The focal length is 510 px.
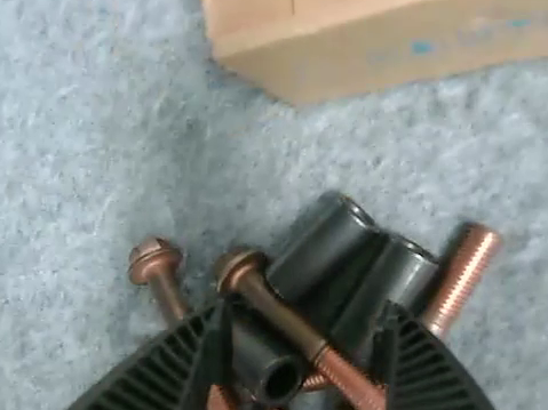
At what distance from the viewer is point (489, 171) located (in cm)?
14.5

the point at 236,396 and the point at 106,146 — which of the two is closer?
the point at 236,396

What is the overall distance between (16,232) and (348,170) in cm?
17.0

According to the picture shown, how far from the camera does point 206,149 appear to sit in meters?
0.194

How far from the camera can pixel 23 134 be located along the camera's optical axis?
0.822 feet

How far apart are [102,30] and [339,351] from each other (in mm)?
172

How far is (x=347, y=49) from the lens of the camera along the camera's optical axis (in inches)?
5.05

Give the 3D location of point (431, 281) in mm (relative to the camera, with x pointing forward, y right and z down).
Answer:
(147, 45, 22)

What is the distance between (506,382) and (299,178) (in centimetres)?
8.6

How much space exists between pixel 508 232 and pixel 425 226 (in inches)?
0.87

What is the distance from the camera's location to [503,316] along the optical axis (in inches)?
5.48

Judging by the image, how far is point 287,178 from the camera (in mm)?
176

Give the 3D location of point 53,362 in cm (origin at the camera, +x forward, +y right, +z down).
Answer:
(22.5, -9.7, 7.0)

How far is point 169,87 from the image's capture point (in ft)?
0.676

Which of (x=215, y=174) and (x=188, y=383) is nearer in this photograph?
(x=188, y=383)

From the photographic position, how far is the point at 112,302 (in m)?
0.211

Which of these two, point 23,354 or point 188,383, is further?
point 23,354

